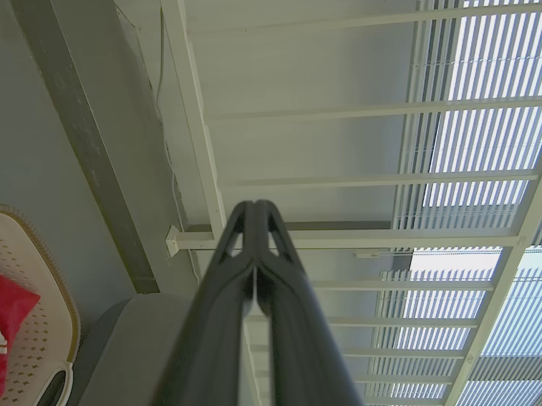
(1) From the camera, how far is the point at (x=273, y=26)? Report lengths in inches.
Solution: 27.7 in or so.
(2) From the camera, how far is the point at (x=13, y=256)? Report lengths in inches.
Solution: 17.2 in or so.
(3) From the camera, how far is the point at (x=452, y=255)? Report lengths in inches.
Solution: 44.5 in or so.
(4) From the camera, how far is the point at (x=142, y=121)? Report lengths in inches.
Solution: 35.5 in or so.
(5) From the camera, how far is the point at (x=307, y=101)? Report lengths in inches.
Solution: 41.0 in or so.
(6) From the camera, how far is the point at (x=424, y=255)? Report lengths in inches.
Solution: 45.1 in or so.
